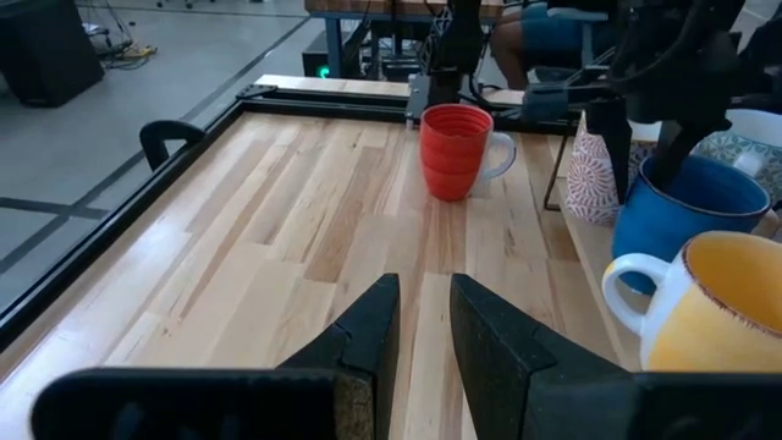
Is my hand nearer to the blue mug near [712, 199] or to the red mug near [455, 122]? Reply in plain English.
The blue mug.
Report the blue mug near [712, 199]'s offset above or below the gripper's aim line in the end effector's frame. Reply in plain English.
Go 3.5 centimetres down.
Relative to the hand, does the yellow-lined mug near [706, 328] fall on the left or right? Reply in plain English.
I'm going with right.
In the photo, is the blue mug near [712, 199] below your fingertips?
No.
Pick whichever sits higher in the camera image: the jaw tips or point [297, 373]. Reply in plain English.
The jaw tips are higher in the camera image.
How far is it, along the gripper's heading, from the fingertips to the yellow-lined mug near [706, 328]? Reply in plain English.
About 9.1 centimetres, forward only.
